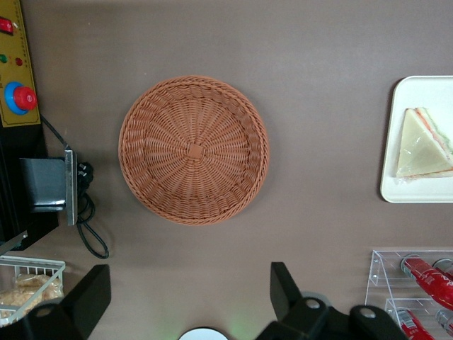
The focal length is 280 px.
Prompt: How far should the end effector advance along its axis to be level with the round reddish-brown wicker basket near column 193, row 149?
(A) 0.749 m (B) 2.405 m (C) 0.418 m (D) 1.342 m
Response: C

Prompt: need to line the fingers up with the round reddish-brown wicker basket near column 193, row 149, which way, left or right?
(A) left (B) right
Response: A

